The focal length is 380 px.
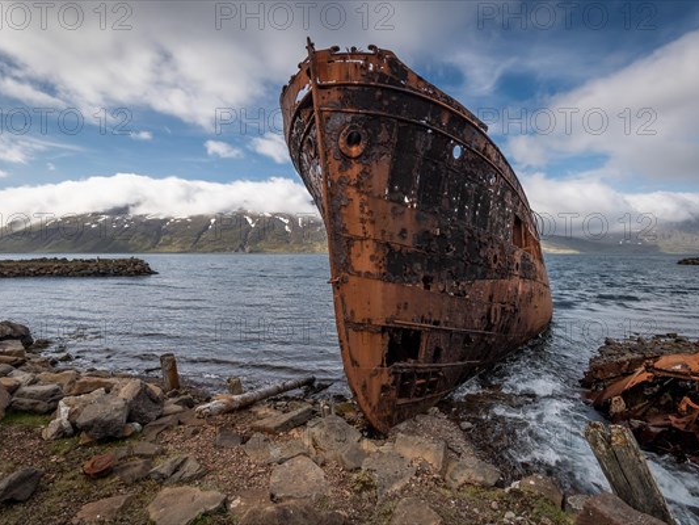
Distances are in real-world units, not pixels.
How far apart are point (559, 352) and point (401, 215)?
11.2m

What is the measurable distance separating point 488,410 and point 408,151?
5.99 metres

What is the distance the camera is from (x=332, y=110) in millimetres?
6580

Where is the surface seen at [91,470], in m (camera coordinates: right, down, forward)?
(-3.29, 2.64, 4.85)

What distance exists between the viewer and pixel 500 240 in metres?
9.10

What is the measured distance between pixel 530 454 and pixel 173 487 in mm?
5890

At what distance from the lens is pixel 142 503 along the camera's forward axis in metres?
4.38

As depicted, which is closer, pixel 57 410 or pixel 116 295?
pixel 57 410

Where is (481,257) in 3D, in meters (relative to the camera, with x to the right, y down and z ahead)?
(2.80, -0.10, 8.19)

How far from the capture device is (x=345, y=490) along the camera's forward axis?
4.93 meters

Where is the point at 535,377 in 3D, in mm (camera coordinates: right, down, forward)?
(5429, 3341, 11315)

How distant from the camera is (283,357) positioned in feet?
45.2

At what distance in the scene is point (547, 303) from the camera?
50.9ft

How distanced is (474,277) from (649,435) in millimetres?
4196

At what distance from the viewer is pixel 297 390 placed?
408 inches

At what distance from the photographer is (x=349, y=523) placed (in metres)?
4.18

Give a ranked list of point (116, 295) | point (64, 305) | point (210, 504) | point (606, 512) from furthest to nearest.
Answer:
point (116, 295), point (64, 305), point (210, 504), point (606, 512)

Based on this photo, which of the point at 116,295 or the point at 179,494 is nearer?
the point at 179,494

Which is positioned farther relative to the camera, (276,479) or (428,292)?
(428,292)

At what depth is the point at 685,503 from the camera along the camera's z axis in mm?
5693

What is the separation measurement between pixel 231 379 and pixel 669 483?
8.37 m

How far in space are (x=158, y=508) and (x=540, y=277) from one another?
1332cm

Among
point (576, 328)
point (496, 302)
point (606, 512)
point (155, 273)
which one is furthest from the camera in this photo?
point (155, 273)
